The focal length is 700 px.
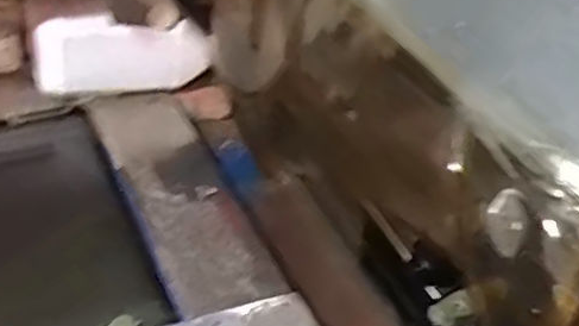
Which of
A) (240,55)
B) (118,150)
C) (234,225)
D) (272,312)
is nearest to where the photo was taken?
(272,312)

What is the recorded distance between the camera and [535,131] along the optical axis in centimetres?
59.2

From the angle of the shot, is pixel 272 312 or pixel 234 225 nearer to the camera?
pixel 272 312

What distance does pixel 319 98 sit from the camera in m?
1.020

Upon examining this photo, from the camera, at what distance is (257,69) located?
1.109 meters

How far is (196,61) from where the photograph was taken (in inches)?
44.53

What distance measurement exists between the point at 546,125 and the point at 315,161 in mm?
545

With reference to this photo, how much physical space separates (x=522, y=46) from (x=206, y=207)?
0.474m

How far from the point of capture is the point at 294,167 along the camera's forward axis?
110.7 centimetres

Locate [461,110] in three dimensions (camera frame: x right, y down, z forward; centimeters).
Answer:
(16.3, -4.9, 67.5)

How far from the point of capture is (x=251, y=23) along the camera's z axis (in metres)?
1.035

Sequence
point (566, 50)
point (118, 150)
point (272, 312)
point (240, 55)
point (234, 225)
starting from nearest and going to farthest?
point (566, 50) → point (272, 312) → point (234, 225) → point (118, 150) → point (240, 55)

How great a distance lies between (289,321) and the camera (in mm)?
771

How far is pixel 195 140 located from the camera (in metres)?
1.184

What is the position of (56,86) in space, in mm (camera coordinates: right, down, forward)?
(-360, -118, 1074)

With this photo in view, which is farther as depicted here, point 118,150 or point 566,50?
point 118,150

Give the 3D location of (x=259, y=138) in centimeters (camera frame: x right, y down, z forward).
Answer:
(-4.9, -3.9, 113.6)

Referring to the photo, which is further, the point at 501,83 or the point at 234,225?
the point at 234,225

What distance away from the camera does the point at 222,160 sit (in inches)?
45.81

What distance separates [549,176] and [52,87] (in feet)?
2.502

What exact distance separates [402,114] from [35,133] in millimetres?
557

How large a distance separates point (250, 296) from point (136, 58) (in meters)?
0.466

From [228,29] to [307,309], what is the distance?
50.4 centimetres
